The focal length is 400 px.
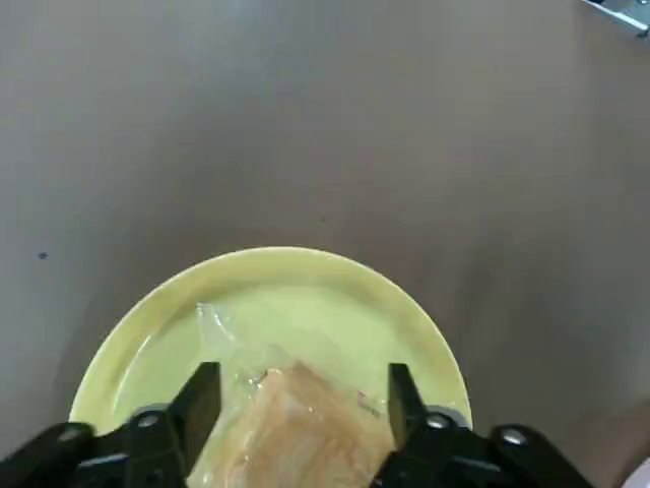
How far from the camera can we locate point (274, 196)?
208 mm

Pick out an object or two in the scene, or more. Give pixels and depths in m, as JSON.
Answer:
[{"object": "yellow plate", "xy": [272, 260], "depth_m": 0.192}, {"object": "bread pack", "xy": [300, 433], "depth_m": 0.186}]

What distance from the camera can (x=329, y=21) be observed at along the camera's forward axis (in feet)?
0.728

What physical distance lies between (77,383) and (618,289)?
297 mm

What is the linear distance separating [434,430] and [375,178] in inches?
5.71

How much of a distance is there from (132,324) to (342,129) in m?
0.145

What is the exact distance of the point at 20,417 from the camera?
182 mm

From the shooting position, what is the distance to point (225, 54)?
0.696ft

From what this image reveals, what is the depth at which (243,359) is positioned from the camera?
194 mm

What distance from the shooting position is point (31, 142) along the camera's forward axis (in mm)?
195

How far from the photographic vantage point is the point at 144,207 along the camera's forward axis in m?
0.199

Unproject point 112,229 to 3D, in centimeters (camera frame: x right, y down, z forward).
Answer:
(-10.7, -1.0, 19.6)

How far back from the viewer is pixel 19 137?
0.194 m

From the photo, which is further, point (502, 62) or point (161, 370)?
point (502, 62)

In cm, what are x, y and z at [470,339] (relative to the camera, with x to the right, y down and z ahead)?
(7.9, 4.9, 21.5)

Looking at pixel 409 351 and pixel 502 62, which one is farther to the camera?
pixel 502 62

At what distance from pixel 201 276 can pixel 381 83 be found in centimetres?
14.4
